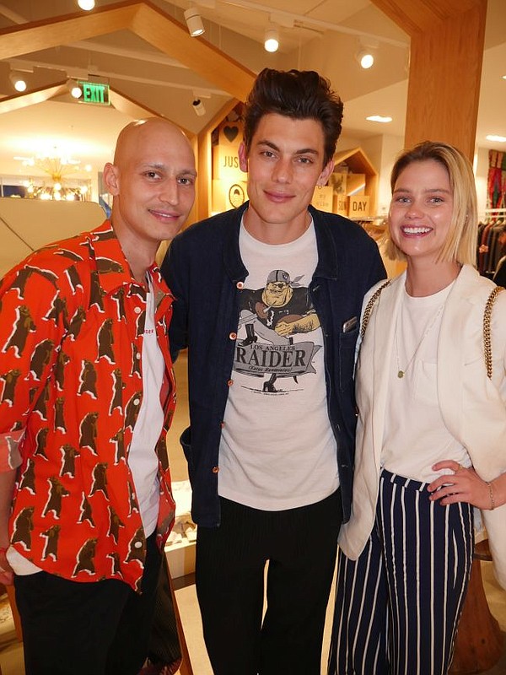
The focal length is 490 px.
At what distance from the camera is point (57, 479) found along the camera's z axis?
3.80 feet

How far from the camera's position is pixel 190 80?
8609 millimetres

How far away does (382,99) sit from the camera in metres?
6.21

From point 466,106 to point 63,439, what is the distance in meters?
2.61

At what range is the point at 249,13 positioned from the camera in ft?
23.1

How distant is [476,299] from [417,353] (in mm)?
222

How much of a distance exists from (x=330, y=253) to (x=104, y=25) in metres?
4.96

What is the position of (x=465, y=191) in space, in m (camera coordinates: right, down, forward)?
(0.64, -0.44, 1.46)

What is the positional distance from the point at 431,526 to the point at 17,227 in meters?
2.14

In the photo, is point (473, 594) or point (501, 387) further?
point (473, 594)

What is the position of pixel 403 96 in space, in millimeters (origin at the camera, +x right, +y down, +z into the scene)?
(1857, -2970, 6020)

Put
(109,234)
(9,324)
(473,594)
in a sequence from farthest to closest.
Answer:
(473,594) > (109,234) > (9,324)

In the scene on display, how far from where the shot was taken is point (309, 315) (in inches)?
62.7

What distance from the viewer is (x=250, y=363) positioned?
1.57 m

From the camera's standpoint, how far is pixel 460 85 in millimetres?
2615

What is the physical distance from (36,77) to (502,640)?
8725 millimetres

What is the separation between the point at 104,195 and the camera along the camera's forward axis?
18.0m

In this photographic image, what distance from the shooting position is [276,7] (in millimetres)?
6164

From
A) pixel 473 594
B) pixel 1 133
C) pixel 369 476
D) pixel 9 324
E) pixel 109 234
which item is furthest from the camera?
pixel 1 133

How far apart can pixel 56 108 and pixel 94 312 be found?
9607 mm

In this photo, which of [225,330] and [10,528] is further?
[225,330]

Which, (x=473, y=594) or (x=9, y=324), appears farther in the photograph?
(x=473, y=594)

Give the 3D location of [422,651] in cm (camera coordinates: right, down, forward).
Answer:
(50, 92, 143)
